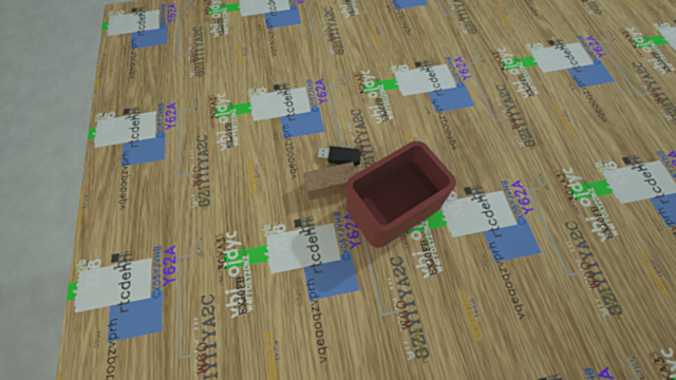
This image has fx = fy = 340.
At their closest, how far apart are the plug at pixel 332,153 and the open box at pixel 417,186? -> 2.9 cm
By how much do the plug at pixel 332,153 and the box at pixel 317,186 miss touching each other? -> 0.8 cm
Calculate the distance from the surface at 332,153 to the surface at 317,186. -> 5.2 cm
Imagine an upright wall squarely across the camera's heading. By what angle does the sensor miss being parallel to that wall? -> 65 degrees
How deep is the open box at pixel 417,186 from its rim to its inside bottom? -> 4.9 cm
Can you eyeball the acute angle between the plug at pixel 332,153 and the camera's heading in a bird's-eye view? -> 81 degrees
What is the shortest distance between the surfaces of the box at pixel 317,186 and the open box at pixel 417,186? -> 0.5 cm
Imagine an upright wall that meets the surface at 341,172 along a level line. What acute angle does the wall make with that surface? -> 90 degrees
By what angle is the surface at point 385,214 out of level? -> 0 degrees
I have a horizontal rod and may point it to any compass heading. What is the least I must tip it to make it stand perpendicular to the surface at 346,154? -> 90 degrees
